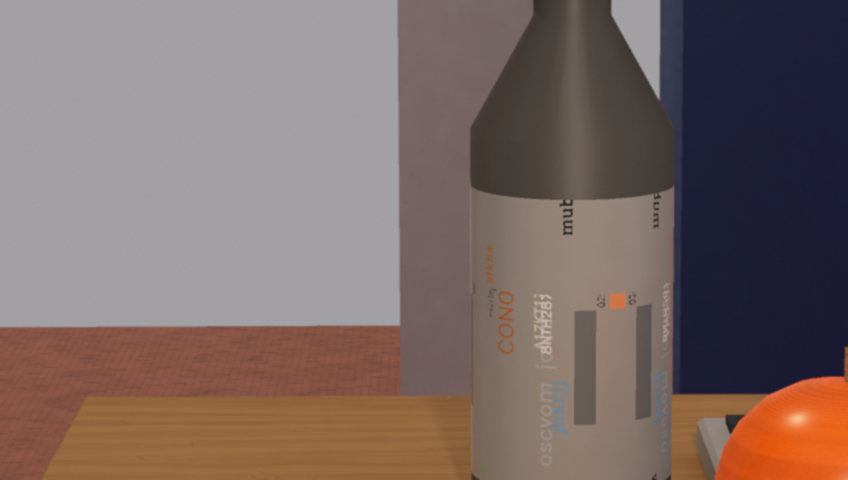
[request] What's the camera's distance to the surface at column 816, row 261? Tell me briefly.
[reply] Maybe 402.9 centimetres.
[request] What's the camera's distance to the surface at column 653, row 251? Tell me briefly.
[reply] Maybe 94.3 centimetres.
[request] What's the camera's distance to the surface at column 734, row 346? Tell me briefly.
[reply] Maybe 405.1 centimetres.
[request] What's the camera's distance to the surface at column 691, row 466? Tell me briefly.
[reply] Maybe 104.1 centimetres.
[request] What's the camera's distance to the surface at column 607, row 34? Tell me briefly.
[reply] Maybe 94.2 centimetres.
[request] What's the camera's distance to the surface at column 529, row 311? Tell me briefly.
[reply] Maybe 93.9 centimetres.
